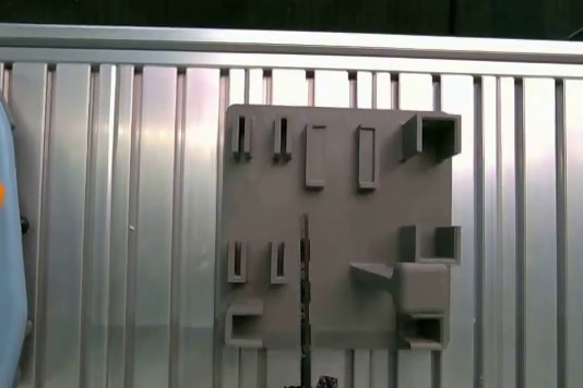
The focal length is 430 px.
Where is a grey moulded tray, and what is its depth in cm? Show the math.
Position in the image: (368, 171)
Edges: (337, 347), (340, 109)
Apparent size = sqrt((340 - 337)^2 + (347 - 109)^2) = 238 px
True size: about 21.4 cm
Distance = focal length * true size / apparent size = 430 * 21.4 / 238 = 38.7 cm
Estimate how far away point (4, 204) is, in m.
0.345
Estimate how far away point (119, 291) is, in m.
0.386
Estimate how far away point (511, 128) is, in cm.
40.4
